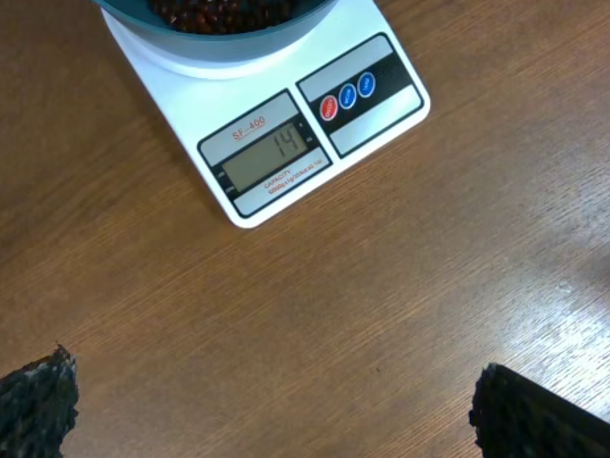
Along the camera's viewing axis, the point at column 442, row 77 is 30.5 centimetres out.
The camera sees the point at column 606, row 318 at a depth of 30.6 centimetres.
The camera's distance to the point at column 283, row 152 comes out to 27.1 centimetres.
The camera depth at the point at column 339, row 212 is 29.1 centimetres.
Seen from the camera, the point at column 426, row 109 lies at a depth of 28.6 centimetres.
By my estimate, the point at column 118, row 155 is 27.8 centimetres from the camera.
